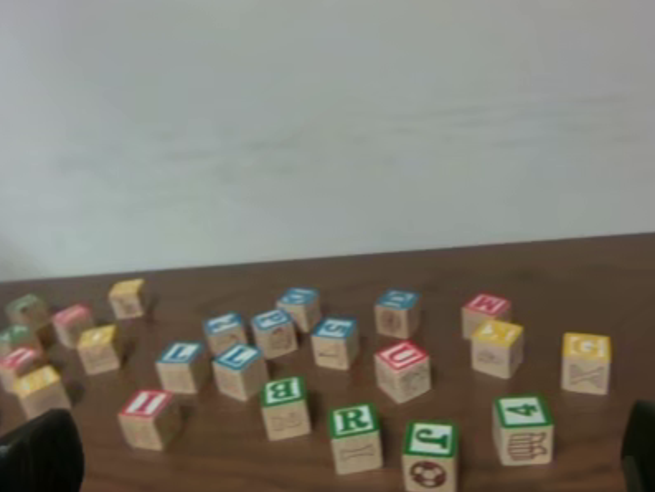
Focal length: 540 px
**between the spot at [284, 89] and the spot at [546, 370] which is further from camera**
The spot at [284, 89].

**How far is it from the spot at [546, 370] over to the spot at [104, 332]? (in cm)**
Around 38 cm.

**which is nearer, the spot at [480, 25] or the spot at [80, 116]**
The spot at [480, 25].

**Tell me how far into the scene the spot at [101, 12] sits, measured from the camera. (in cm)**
Around 57 cm.

